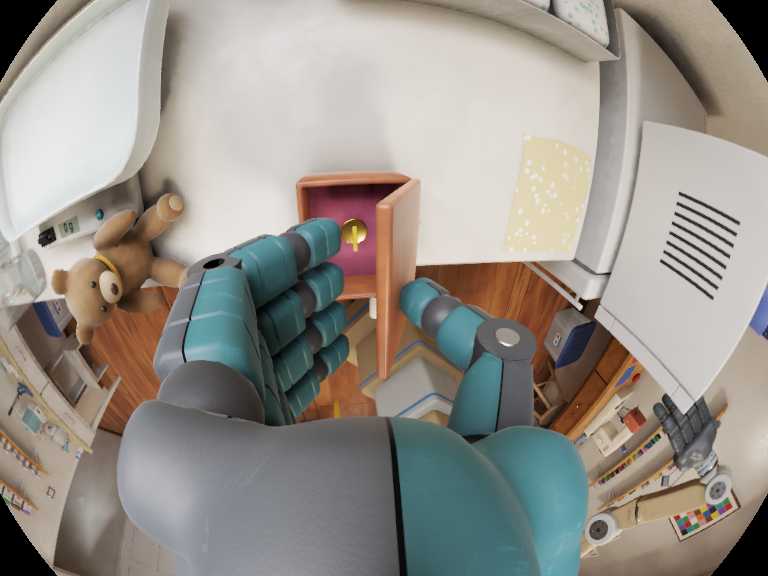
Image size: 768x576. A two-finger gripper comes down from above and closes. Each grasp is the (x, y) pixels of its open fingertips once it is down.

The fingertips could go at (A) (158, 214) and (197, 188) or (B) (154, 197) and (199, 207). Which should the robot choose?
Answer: B

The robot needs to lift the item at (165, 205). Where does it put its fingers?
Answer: [[158, 189], [195, 218]]

